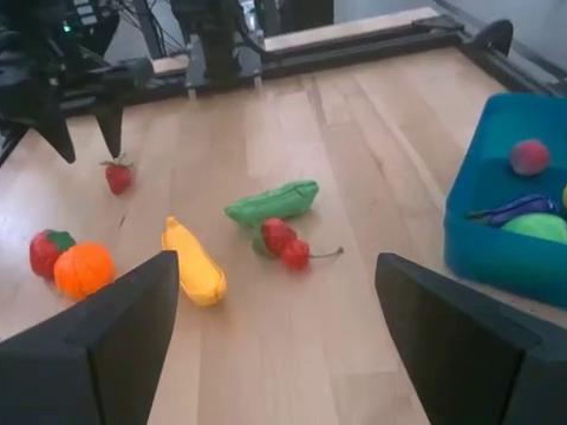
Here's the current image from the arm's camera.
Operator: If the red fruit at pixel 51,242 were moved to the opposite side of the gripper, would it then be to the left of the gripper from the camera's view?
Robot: no
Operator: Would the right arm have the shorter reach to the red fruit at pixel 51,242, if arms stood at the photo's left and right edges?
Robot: no
